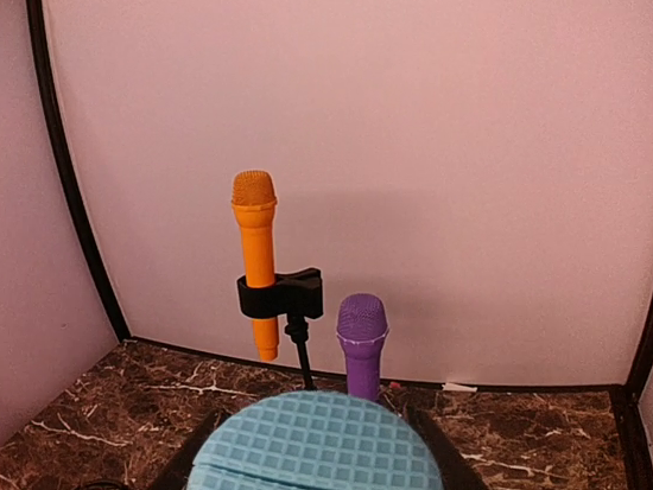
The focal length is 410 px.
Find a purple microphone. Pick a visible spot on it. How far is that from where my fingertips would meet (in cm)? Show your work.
Where the fingertips would meet: pixel (316, 428), depth ≈ 9.4 cm
Purple microphone: pixel (362, 322), depth ≈ 35.1 cm
Forward = object depth − fingertip depth = 35.1 − 9.4 = 25.7 cm
Right of the fingertips ≈ 4.2 cm
Down from the fingertips ≈ 3.6 cm
Straight-line distance = √(forward² + right² + down²) = √(25.7² + 4.2² + 3.6²) = 26.3 cm
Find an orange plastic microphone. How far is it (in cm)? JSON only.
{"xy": [253, 198], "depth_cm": 40.7}
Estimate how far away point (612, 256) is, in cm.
50.5
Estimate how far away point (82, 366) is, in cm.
88.2
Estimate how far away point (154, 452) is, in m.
0.069
